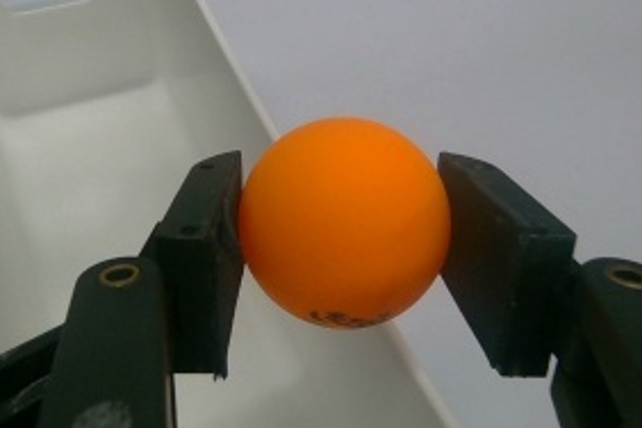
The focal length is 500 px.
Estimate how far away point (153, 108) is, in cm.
26.7
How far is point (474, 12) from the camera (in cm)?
35.4
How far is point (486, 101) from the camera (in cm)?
31.0
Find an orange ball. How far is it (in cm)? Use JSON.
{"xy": [344, 208], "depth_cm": 8.1}
